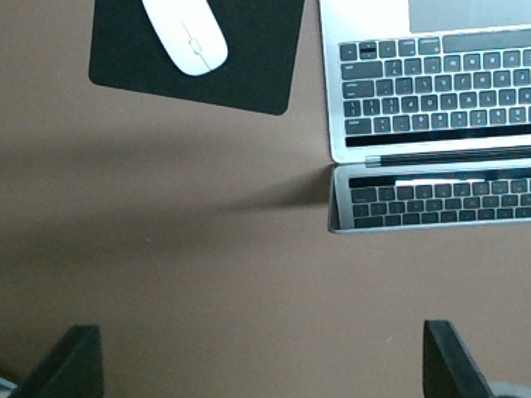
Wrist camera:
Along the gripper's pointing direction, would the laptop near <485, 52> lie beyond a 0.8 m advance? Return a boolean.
False
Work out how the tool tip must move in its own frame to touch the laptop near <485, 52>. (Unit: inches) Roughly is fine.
It's 7 in to the right, 4 in up and 15 in forward.
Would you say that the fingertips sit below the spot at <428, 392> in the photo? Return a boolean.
False.
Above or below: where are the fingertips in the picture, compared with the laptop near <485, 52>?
The fingertips appear below the laptop near <485, 52> in the picture.
